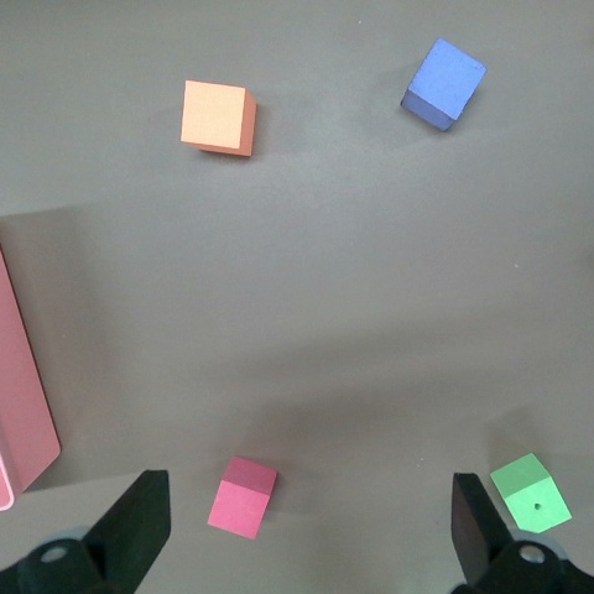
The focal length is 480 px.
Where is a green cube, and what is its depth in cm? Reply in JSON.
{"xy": [530, 490], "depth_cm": 55.0}
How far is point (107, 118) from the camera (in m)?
0.538
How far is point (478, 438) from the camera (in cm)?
59.6
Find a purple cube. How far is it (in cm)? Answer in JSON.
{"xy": [443, 84], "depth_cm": 47.3}
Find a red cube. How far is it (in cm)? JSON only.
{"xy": [241, 495], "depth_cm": 54.6}
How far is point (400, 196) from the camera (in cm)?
55.0
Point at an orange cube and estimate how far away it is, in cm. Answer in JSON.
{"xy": [218, 118], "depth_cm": 47.8}
